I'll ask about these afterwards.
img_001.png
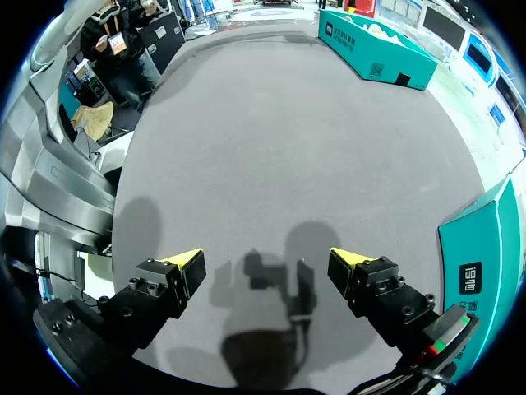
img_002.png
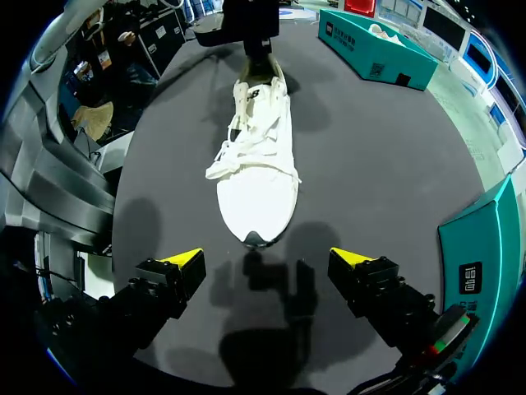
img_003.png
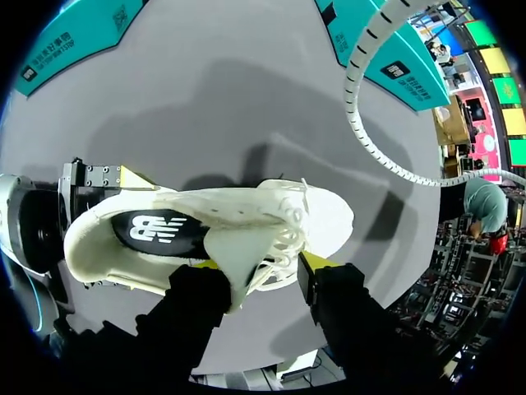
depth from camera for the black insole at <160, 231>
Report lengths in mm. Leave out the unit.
138
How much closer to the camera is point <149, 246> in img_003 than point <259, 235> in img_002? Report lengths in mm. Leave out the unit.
49
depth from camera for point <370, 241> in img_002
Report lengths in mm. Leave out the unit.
207
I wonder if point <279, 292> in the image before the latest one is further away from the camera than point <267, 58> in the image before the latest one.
No
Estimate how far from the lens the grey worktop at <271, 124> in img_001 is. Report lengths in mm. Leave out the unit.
299
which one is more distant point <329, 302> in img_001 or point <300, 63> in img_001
point <300, 63> in img_001
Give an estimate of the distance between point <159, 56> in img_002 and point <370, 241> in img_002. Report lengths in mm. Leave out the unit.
2393
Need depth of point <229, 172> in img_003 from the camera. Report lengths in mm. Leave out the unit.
197
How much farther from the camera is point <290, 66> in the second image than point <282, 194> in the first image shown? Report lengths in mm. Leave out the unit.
135
